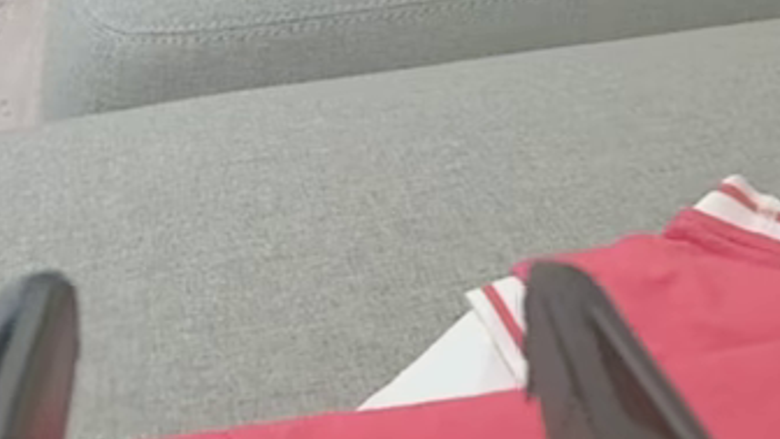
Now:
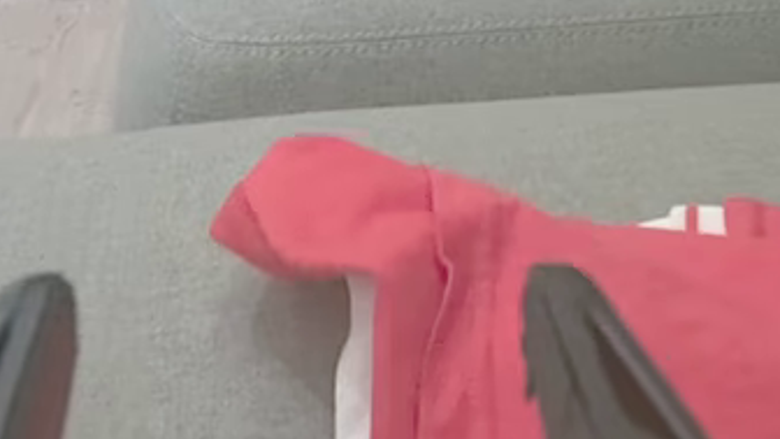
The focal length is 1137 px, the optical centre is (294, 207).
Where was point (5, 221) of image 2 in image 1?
out of view
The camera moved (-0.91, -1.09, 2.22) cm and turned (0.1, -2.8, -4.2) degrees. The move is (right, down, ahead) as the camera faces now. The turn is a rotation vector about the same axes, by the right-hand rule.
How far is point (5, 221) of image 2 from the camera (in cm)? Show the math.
Match in image 1: out of view, so can't triangulate
Depth ≈ 39.2 cm
